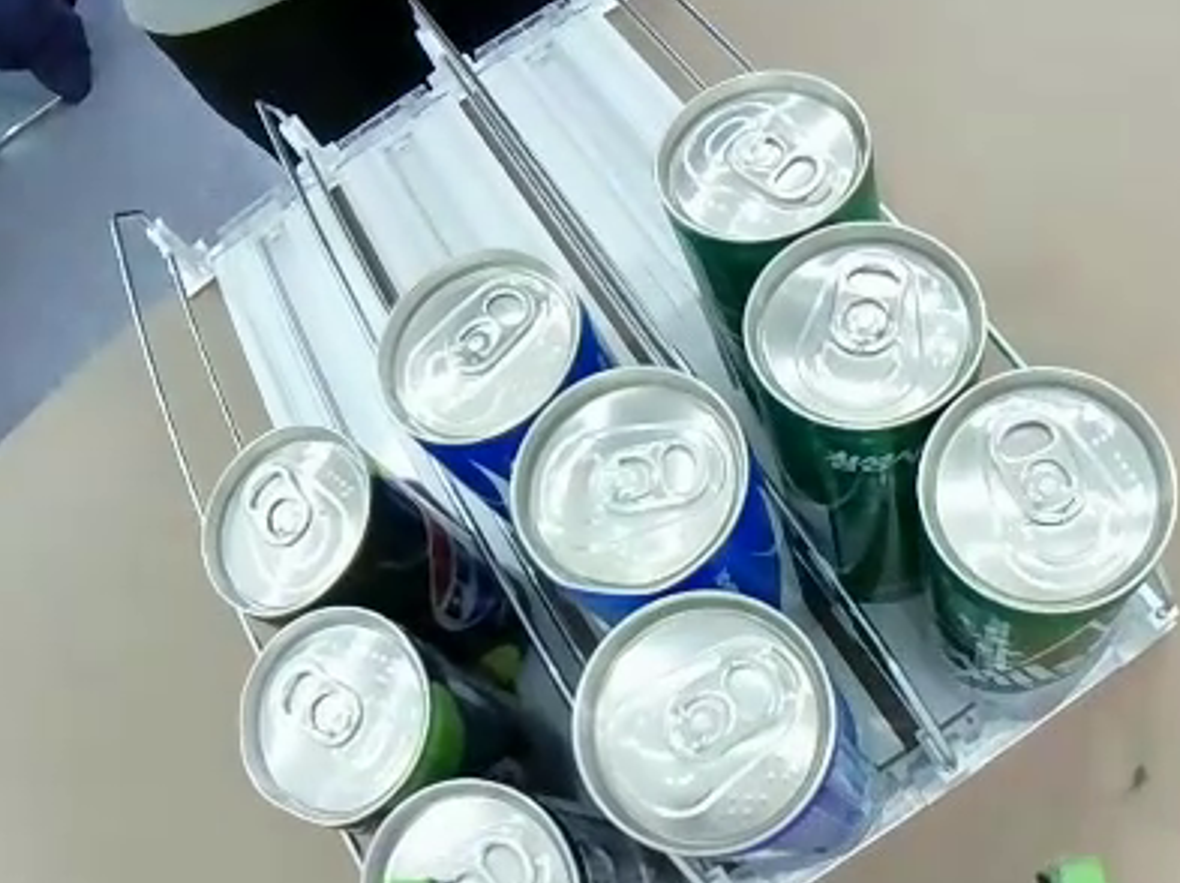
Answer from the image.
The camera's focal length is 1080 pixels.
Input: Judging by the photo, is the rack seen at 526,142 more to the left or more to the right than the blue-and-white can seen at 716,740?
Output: Left.
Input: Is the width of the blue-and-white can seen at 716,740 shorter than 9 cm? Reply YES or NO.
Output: YES.
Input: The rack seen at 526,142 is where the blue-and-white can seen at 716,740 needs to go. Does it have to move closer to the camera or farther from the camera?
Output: Farther.
